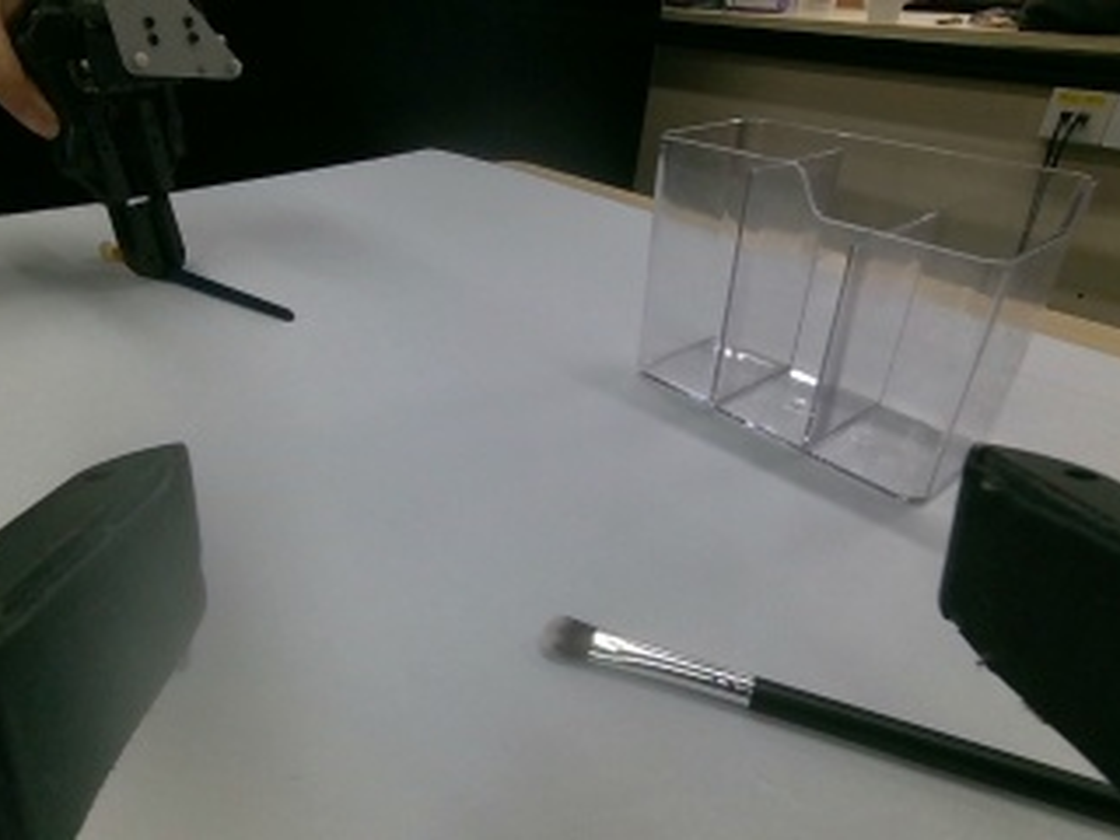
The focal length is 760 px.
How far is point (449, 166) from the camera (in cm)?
65.3
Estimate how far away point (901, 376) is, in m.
0.237
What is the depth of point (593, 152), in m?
1.380
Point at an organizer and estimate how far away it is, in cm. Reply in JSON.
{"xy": [859, 253], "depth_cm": 23.4}
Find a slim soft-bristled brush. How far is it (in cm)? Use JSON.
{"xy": [575, 642], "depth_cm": 19.7}
